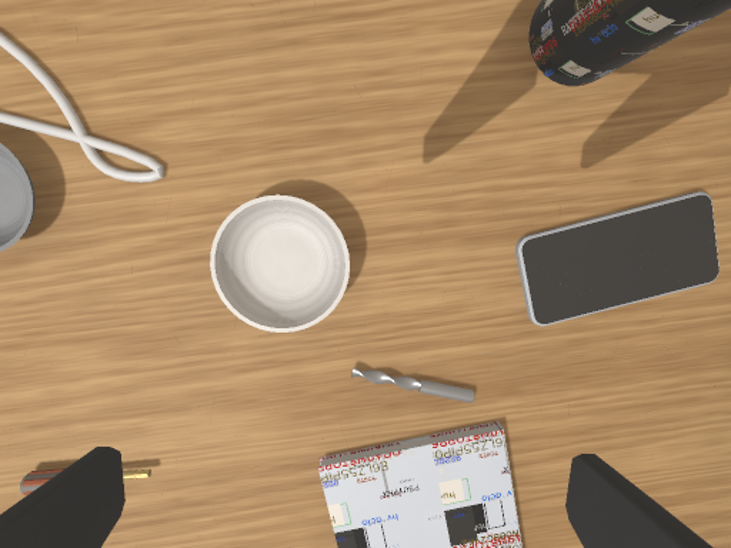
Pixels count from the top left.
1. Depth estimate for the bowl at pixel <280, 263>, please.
About 279 mm.
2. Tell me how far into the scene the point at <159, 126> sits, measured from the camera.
About 266 mm.
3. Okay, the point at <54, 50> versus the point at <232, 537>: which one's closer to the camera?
The point at <54, 50>.
